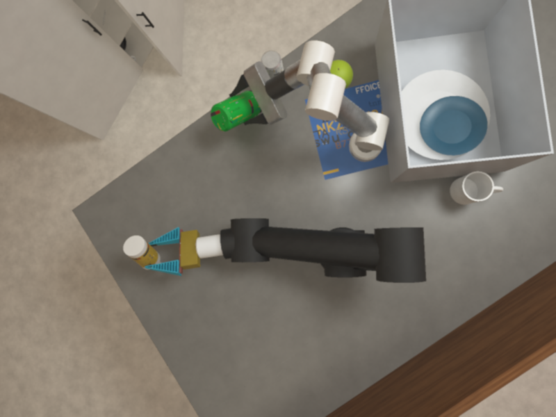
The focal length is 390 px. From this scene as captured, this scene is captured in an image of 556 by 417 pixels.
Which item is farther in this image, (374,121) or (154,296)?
(154,296)

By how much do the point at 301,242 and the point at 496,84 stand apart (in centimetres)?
67.7

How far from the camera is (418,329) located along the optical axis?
1034mm

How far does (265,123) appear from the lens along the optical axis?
3.225ft

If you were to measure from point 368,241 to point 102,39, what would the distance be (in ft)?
5.164

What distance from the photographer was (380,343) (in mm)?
1041

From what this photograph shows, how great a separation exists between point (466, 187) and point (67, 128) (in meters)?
2.027

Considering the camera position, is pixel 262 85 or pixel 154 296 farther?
pixel 154 296

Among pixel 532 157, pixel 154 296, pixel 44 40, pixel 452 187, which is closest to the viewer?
pixel 532 157

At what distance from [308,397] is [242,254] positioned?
43.6 cm

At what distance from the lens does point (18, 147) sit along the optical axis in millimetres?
2165

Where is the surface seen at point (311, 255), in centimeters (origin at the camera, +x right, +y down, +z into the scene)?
(7.5, 10.7, 89.4)

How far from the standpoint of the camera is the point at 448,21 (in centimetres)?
101.4

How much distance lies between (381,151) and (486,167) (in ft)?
0.864

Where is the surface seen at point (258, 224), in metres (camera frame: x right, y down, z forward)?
(-0.050, 0.041, 0.981)

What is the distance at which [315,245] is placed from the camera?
88.4cm

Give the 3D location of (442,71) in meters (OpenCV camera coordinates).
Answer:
(0.446, -0.372, 1.060)

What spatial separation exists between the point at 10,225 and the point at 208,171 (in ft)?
5.316

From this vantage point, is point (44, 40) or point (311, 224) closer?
point (311, 224)

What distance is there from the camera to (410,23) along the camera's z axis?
1.008 metres

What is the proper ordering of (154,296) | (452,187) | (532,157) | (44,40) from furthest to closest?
(44,40)
(154,296)
(452,187)
(532,157)

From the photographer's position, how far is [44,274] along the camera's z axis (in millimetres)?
2088

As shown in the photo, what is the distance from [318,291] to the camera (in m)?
1.069
